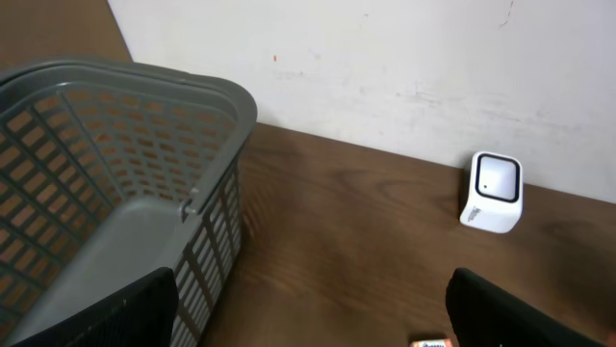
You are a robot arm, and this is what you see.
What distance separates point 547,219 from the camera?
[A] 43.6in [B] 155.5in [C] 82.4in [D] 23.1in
[D] 23.1in
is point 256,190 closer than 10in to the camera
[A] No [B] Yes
[A] No
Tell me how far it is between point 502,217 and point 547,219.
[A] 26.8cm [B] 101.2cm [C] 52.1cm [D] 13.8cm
[D] 13.8cm
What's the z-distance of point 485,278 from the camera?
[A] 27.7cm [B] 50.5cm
[B] 50.5cm
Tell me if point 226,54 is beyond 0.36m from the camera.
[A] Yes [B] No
[A] Yes
